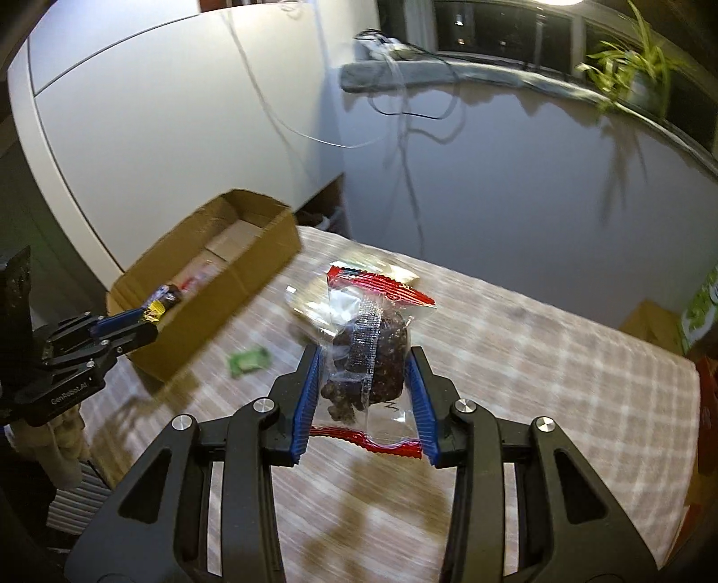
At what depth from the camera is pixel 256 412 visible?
7.0cm

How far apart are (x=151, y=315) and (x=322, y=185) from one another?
62.4 centimetres

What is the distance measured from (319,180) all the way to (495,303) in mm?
589

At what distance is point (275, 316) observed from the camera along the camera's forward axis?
0.947 feet

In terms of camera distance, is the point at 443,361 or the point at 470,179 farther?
the point at 470,179

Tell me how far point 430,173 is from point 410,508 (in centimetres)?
67.4

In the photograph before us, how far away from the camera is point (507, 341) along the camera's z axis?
0.759 ft

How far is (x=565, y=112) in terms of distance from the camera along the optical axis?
0.352m

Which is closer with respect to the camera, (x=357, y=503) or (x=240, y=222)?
(x=357, y=503)

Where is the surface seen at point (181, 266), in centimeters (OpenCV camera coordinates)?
(-27.7, -2.6, 36.5)

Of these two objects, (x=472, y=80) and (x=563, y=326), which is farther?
(x=472, y=80)

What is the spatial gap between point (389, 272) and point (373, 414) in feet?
0.544

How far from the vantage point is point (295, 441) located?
6.6 centimetres

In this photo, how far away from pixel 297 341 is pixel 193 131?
0.405m

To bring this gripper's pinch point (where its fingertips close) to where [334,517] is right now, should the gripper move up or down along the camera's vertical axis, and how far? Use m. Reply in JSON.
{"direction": "down", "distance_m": 0.139}

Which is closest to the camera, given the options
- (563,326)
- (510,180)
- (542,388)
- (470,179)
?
(542,388)

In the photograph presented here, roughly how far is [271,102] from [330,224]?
443 mm

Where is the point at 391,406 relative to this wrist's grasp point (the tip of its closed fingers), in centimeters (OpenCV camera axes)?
(1.1, 1.3, -2.6)

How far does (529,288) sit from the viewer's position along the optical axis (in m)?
0.697

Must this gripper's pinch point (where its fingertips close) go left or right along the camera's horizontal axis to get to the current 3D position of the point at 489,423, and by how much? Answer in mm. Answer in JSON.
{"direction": "right", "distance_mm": 36}

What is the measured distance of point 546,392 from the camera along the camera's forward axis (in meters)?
0.190

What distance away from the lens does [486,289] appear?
27.5 cm

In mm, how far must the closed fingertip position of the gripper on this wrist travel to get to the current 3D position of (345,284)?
37

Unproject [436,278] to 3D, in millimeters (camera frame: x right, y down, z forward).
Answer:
(83, -5, 295)

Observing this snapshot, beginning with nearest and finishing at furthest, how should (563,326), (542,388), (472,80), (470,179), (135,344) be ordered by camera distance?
(135,344) < (542,388) < (563,326) < (472,80) < (470,179)

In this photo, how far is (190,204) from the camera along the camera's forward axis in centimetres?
41.7

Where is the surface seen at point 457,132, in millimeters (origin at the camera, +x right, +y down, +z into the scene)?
(217, -337, 528)
